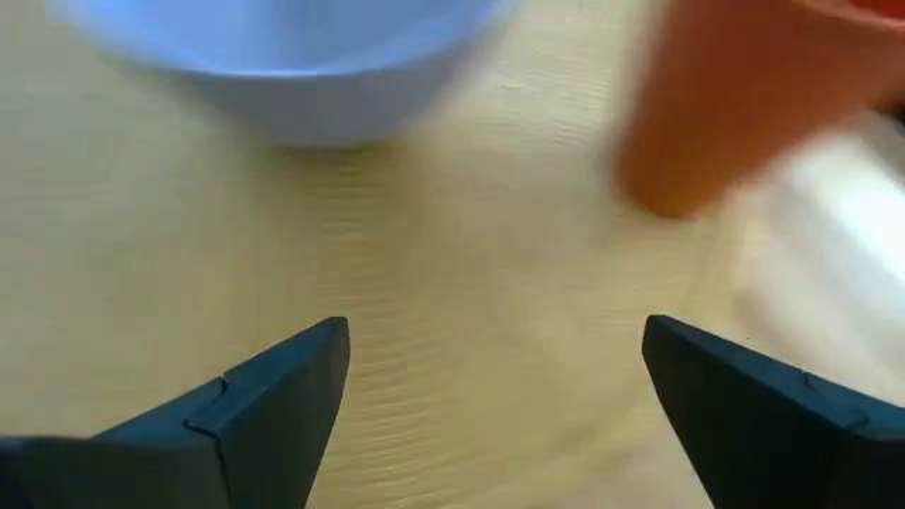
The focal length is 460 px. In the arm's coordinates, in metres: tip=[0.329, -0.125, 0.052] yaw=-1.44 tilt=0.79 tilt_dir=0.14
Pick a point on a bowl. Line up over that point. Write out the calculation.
Bowl: pixel (316, 84)
Going straight down, the gripper lands at: (489, 376)
Gap right in the picture ≈ -0.045 m
Gap up in the picture ≈ 0.054 m
Picture right, in the arm's axes = (cos(yaw), sin(yaw)) = (cos(-1.44), sin(-1.44)) = (0.130, -0.991)
Picture up, in the arm's axes = (-sin(yaw), cos(yaw)) = (0.991, 0.130)
Move = gap right × picture right + gap up × picture up = -0.045 × (0.130, -0.991) + 0.054 × (0.991, 0.130) = (0.048, 0.052) m
New position = tip + move = (0.329, -0.125) + (0.048, 0.052) = (0.377, -0.073) m
Length of the move = √(0.048² + 0.052²) = 0.071 m
Lined up already (within 0.02 m)? 0.071 ≥ 0.02, so no
